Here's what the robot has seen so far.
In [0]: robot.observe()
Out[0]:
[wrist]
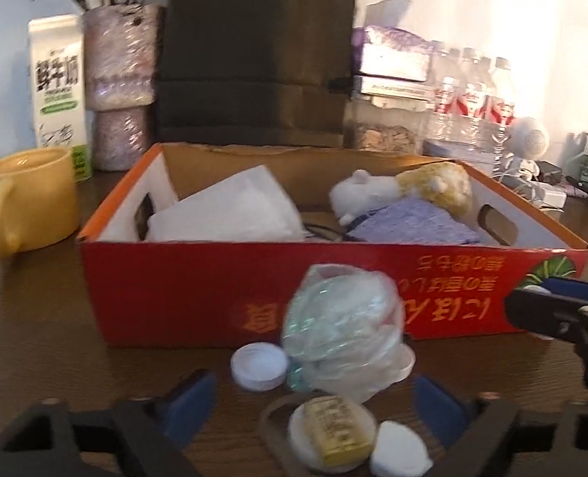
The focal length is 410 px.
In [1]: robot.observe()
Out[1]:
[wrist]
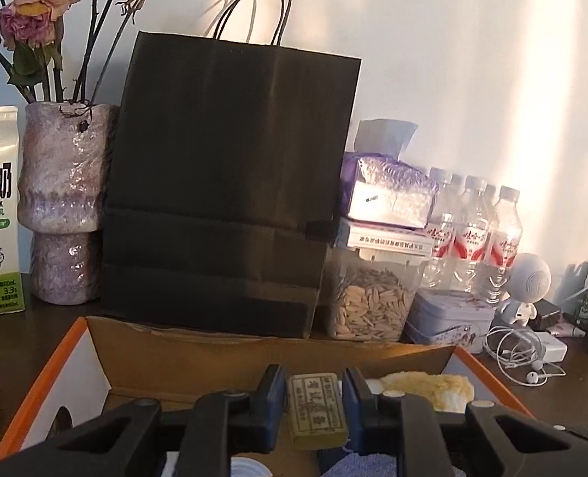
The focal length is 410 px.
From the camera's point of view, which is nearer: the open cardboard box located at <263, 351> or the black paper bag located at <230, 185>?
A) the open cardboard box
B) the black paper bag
A
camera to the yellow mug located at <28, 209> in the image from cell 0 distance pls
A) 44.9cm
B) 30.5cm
B
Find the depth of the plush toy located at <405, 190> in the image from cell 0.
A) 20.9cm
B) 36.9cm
B
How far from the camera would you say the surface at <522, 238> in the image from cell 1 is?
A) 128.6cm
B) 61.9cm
B
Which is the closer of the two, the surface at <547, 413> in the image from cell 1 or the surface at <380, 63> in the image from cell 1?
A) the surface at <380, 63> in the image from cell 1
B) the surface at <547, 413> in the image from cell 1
B
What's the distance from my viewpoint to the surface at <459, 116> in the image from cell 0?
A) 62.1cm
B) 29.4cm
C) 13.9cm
A
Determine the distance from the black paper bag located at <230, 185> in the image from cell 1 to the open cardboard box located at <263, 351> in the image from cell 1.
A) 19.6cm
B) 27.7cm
A
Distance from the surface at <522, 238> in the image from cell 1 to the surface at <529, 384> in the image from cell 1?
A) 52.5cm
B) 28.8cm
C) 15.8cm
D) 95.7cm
B
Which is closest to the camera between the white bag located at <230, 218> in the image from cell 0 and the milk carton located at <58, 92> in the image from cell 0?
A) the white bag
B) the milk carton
A
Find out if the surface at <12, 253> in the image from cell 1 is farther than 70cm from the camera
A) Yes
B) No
B
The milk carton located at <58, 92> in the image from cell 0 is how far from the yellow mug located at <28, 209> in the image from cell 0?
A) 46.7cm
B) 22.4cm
B
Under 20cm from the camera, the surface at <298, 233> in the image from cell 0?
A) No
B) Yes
A
